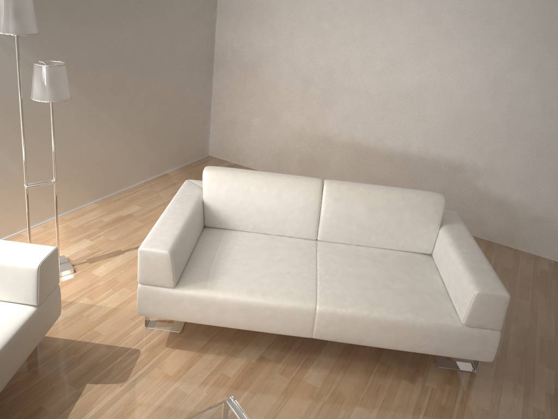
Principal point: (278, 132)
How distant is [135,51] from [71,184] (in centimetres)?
118

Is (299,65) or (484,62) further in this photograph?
(299,65)

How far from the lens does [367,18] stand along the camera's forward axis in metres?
4.04

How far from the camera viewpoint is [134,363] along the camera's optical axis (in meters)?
2.34

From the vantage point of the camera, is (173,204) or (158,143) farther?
(158,143)

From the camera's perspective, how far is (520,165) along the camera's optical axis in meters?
3.70

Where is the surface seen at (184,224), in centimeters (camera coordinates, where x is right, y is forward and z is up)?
(-50, 254, -49)

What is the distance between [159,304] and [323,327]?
0.81 metres

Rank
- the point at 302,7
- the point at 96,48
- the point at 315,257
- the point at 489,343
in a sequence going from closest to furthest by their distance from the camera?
the point at 489,343 → the point at 315,257 → the point at 96,48 → the point at 302,7

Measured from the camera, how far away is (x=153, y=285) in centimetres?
233

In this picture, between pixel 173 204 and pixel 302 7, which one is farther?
pixel 302 7

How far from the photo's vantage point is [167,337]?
8.30 feet

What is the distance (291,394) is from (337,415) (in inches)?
9.0

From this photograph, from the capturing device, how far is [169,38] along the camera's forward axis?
13.9 feet

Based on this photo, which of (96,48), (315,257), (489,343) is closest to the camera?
(489,343)

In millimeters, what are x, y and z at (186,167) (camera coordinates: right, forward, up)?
(-937, 4811, -349)

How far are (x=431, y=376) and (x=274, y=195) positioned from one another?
1.26m

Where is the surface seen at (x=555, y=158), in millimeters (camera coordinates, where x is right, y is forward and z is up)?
(2070, 3572, -190)

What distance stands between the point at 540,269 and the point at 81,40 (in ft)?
12.4

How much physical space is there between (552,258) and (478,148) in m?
1.01

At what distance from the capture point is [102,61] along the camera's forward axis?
12.0ft

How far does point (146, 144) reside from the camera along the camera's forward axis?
4.31 metres

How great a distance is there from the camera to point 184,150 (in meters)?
4.81
